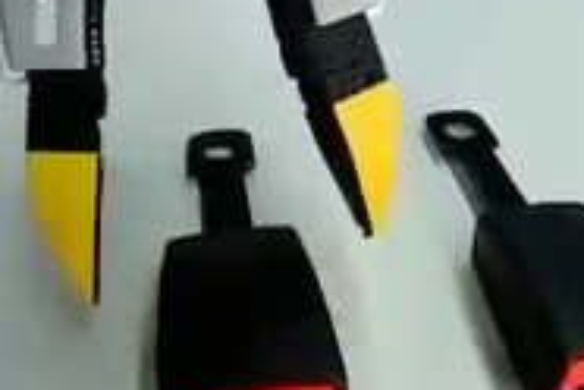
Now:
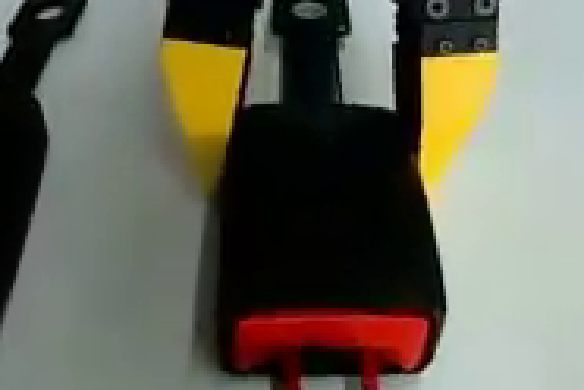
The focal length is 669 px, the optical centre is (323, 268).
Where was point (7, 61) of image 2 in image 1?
[210, 195]
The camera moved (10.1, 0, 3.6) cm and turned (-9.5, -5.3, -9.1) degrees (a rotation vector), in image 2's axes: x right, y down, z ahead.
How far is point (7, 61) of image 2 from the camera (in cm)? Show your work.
Match in image 1: (210, 195)
Lens distortion: too large to triangulate
Depth by eye: about 21.2 cm
